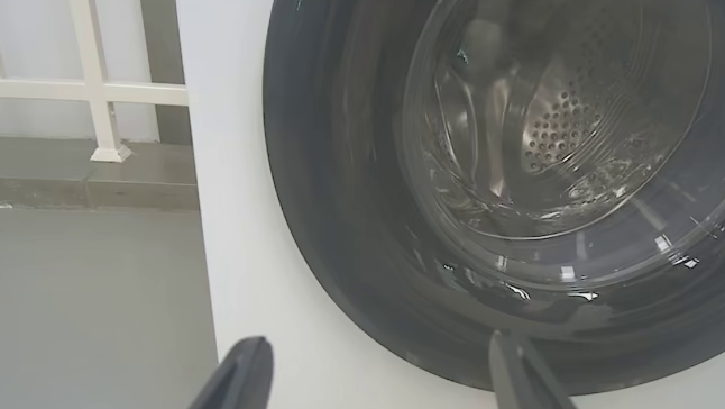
> Compute the depth of the surface at [236, 258] in camera coordinates. [cm]
44.4
> Which is the more faraway one, the surface at [566, 47] or the surface at [43, 199]?
surface at [43, 199]
> The surface at [67, 198] and the surface at [487, 51]: which one is nearer to the camera?
surface at [487, 51]
> Which is at a greater distance from the camera, the surface at [235, 288] or the surface at [82, 169]?
surface at [82, 169]
> Find the distance between the surface at [67, 198] and the surface at [82, 169]. [cm]
6.8
